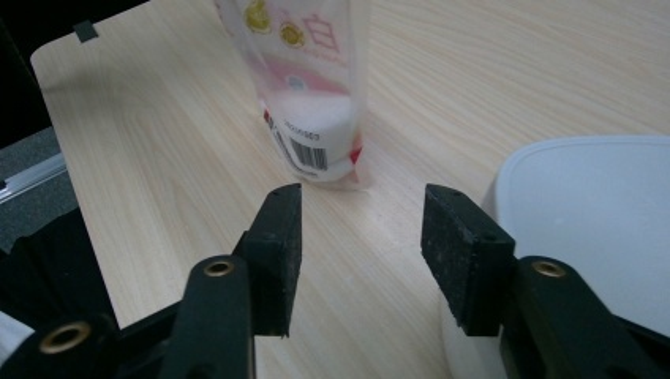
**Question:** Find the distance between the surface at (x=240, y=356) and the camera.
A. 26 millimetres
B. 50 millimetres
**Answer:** B.

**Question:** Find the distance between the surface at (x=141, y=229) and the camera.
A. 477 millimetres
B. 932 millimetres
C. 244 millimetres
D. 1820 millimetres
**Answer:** C.

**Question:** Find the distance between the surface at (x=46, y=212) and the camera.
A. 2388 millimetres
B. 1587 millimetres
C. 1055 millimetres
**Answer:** C.

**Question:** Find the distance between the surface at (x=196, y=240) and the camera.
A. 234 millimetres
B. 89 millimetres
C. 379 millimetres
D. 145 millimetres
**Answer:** A.

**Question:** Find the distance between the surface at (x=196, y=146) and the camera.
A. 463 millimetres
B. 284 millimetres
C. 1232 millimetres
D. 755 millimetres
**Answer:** B.

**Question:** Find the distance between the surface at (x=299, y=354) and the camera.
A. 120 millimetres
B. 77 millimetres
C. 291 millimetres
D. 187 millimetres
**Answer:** D.

